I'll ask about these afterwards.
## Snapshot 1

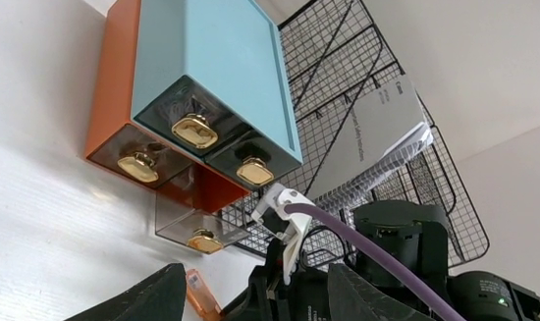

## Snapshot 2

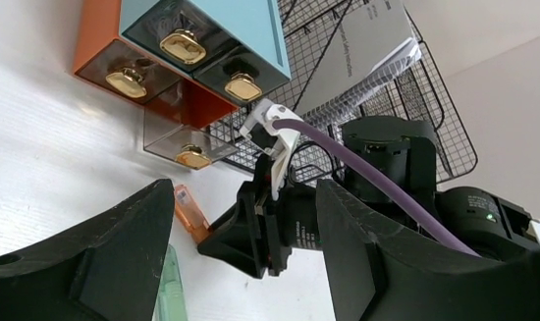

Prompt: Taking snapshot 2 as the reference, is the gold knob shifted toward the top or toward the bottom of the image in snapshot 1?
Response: toward the bottom

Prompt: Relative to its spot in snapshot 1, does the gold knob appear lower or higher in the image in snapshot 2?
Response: higher

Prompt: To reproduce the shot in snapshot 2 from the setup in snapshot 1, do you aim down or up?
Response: down

